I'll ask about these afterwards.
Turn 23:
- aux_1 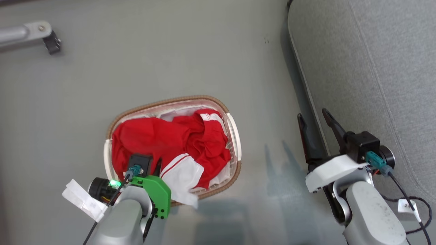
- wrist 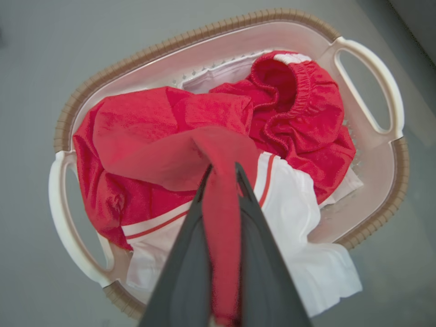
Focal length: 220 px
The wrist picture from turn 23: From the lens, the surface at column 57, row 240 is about 12.6 inches away.
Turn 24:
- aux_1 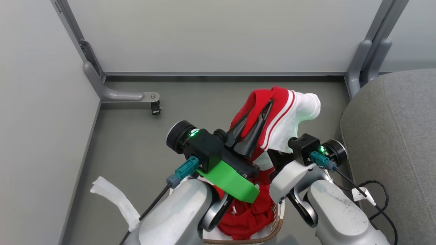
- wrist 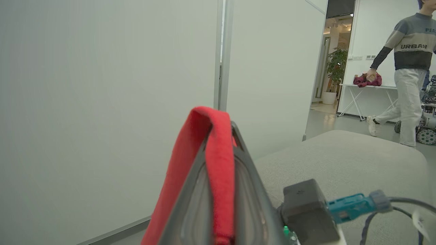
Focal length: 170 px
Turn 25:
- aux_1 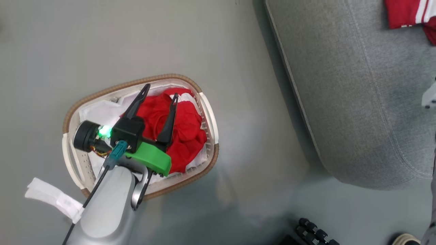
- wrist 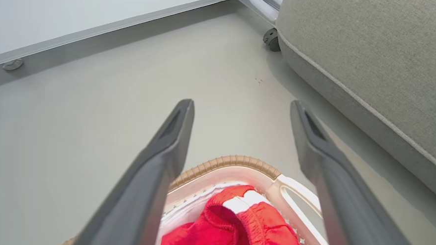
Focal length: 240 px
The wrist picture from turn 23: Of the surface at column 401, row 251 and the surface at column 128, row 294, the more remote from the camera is the surface at column 401, row 251.
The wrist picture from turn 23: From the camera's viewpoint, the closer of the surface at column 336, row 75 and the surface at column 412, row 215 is the surface at column 336, row 75.
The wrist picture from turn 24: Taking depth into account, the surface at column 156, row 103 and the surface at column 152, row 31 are 10.0 inches apart.
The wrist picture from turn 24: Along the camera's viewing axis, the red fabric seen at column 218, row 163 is 2.8 inches out.
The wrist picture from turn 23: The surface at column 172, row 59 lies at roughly 8.7 inches from the camera.
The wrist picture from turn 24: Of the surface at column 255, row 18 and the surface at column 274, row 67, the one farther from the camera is the surface at column 274, row 67.
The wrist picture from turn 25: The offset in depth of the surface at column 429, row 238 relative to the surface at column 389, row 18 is 3.7 inches.
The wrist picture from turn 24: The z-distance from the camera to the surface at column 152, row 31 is 22.5 inches.
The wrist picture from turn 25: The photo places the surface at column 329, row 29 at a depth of 14.4 inches.
